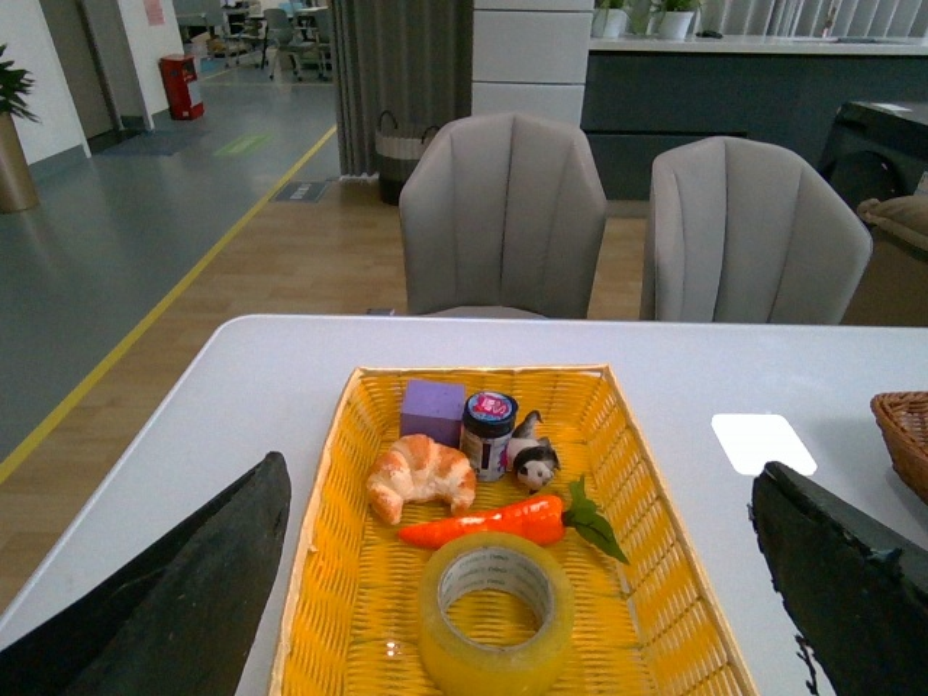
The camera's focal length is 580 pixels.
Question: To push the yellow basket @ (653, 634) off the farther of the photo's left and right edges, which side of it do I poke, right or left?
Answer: right

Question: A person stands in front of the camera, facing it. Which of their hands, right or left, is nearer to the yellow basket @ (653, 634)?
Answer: left

